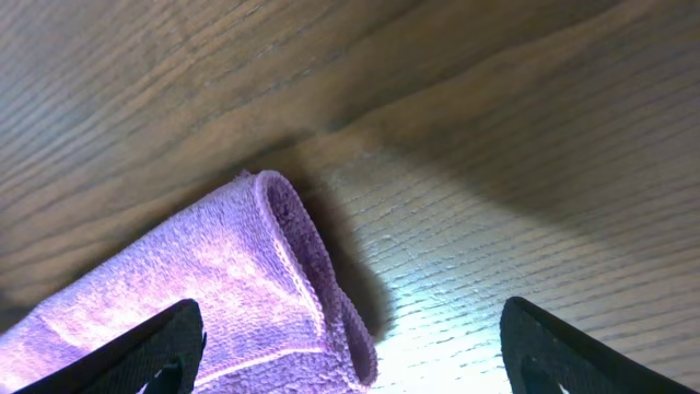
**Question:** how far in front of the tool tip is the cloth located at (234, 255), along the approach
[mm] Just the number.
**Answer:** 40

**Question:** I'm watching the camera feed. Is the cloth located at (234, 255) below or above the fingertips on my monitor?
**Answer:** above

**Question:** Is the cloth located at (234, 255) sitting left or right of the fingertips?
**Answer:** left

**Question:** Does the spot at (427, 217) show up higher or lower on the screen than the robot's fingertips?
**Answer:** higher

